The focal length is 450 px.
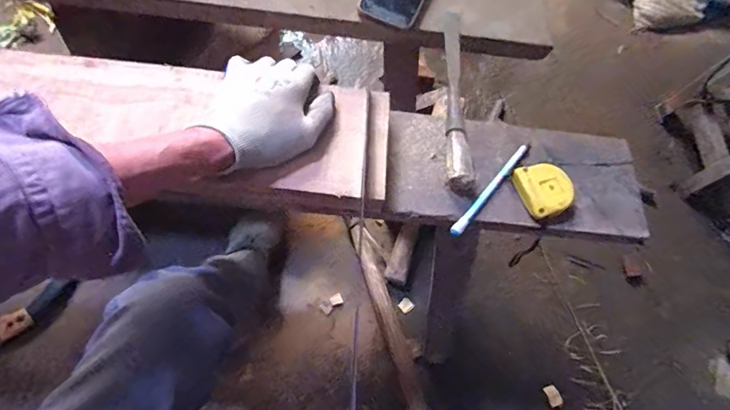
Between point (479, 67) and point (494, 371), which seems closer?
point (494, 371)

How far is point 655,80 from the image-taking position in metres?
1.191

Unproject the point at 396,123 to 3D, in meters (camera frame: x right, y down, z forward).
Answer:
(0.037, -0.095, 0.524)

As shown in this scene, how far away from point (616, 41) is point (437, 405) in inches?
43.10

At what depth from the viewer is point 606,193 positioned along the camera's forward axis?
0.515 meters

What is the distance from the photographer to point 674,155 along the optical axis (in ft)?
3.557

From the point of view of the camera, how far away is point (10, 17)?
3.570 feet

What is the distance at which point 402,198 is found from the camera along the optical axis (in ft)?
1.587

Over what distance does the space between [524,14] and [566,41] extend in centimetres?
14.3

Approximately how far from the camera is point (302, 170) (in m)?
0.447

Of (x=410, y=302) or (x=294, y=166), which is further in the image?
(x=410, y=302)

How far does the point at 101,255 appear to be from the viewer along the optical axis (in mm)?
316

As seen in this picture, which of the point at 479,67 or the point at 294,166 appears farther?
the point at 479,67

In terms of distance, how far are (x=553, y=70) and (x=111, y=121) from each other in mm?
1207

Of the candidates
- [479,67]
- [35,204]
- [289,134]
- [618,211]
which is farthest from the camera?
[479,67]

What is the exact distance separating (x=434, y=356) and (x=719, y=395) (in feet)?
1.929

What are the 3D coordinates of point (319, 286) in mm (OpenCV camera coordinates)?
(-91, 163, 901)

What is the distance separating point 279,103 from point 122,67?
0.191 meters

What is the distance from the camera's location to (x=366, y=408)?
820 mm

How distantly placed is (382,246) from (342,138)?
0.507 meters

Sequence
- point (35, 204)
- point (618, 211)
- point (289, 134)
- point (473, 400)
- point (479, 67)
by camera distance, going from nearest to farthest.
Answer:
1. point (35, 204)
2. point (289, 134)
3. point (618, 211)
4. point (473, 400)
5. point (479, 67)

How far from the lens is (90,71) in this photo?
472mm

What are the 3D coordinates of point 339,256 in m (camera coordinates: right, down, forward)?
(-0.053, 0.105, 0.915)
